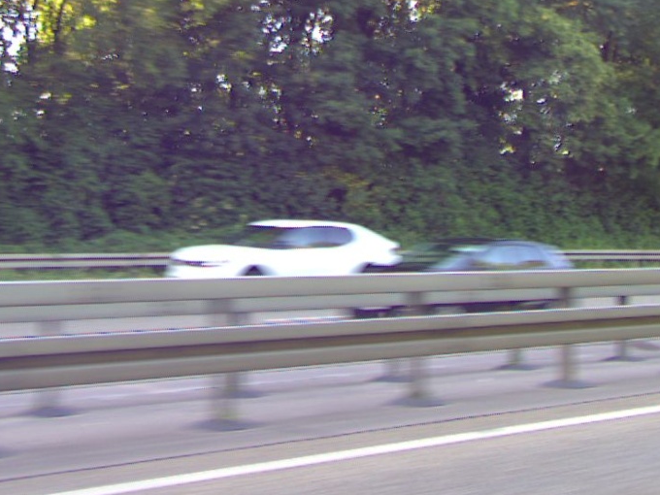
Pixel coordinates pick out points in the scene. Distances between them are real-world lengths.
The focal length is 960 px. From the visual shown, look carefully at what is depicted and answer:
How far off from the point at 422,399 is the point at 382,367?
2367 millimetres

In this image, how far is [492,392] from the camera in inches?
337

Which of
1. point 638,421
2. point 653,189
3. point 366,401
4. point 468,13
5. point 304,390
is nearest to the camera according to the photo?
point 638,421

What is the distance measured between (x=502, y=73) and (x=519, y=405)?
30374mm

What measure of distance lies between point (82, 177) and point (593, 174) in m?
21.1

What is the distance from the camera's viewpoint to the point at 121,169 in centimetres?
2721

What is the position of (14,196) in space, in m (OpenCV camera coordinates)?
(-8.66, -1.33, 25.34)

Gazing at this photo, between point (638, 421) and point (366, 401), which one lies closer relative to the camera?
point (638, 421)

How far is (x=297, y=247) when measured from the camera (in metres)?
18.2

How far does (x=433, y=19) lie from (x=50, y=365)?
26297 millimetres

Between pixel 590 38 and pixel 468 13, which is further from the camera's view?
pixel 590 38

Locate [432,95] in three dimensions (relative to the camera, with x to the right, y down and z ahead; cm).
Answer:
(337, -500, 3372)

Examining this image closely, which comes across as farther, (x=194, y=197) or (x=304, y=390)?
(x=194, y=197)

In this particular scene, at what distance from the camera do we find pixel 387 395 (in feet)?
27.1

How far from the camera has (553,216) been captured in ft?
122

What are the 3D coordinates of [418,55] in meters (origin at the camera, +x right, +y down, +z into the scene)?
(2.66, -5.73, 30.59)

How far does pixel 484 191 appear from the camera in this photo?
35759 millimetres

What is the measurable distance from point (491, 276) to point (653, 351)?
16.8ft

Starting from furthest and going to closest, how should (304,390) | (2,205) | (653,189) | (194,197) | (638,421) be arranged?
(653,189) → (194,197) → (2,205) → (304,390) → (638,421)

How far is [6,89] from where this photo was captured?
2552cm

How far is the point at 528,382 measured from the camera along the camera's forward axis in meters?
9.49

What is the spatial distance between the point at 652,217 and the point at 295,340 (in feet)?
119

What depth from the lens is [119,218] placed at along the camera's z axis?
89.4 ft
